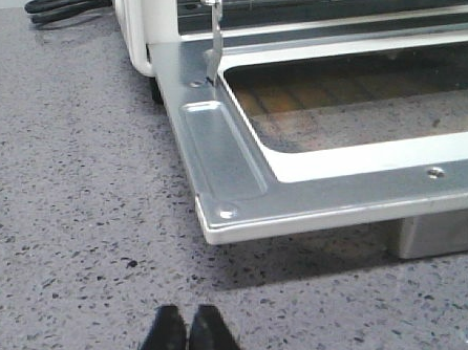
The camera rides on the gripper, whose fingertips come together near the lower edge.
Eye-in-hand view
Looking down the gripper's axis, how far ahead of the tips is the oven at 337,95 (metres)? 0.202 m or so.
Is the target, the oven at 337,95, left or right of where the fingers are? For the oven at 337,95, it's right.
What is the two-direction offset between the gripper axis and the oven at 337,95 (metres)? Shift 0.090 m to the right and 0.021 m up.
